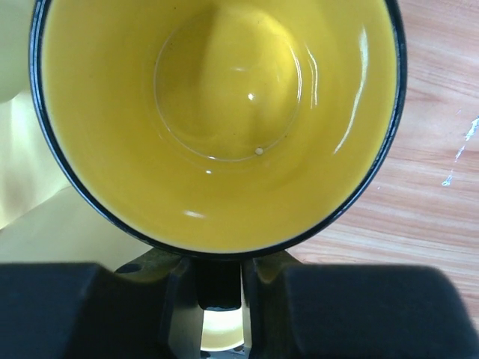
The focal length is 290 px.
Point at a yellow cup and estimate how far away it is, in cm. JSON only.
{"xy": [224, 112], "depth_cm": 13.2}
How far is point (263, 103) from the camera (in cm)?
13.3
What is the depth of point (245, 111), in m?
0.133
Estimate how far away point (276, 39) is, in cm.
12.5
